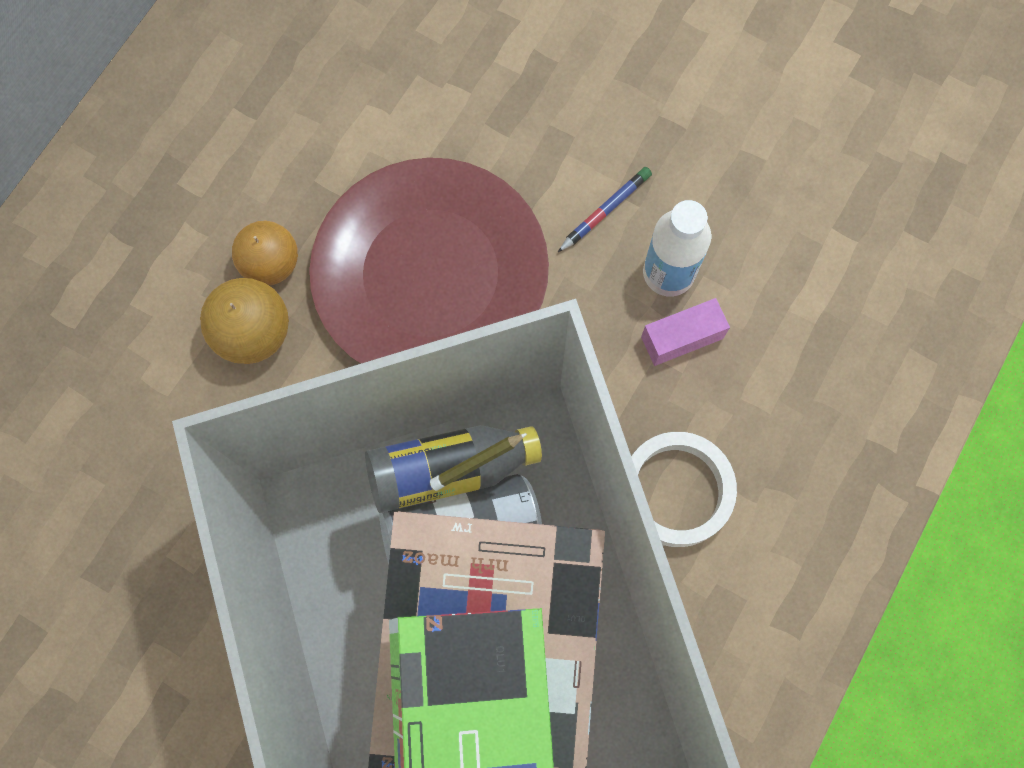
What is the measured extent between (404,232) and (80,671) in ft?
1.602

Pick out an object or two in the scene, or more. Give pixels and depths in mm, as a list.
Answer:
- block (685, 331): 951 mm

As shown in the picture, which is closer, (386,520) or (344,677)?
(386,520)

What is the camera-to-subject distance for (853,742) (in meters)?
1.502

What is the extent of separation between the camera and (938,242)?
1.007 metres

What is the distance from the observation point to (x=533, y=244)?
3.262 ft

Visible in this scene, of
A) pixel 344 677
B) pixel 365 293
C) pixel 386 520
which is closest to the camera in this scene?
pixel 386 520

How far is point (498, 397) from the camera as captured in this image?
3.076 feet

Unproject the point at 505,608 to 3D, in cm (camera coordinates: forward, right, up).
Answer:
(77.9, -0.5, -16.6)

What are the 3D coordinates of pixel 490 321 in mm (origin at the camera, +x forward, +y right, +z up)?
(983, -20, 58)

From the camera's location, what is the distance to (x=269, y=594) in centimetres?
85.0

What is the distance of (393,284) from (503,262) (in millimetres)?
106

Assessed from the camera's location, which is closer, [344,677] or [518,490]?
[518,490]

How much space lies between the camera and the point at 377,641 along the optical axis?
0.915m

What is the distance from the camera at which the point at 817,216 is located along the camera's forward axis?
3.330 feet

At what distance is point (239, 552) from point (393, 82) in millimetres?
512

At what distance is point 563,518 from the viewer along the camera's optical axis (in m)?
0.940

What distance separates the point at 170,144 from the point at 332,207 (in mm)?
185
